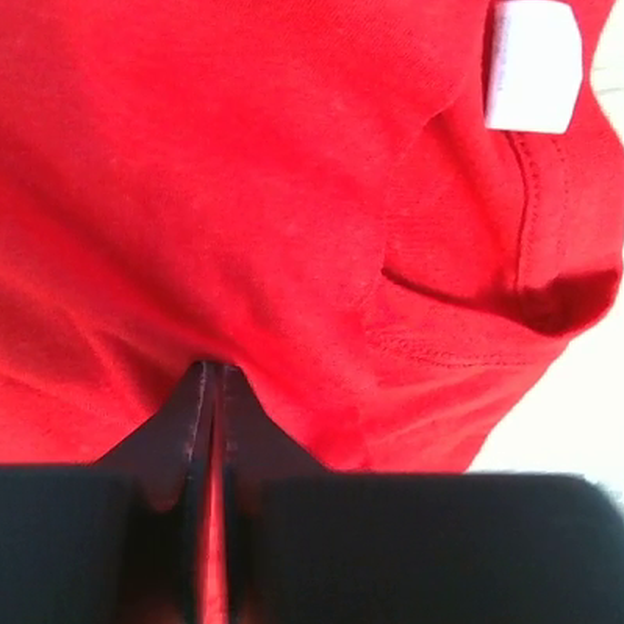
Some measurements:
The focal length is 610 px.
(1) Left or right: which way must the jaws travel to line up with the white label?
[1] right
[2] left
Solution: 1
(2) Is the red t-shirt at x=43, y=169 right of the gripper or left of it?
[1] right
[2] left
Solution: 2
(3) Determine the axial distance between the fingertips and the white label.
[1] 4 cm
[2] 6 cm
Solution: 1
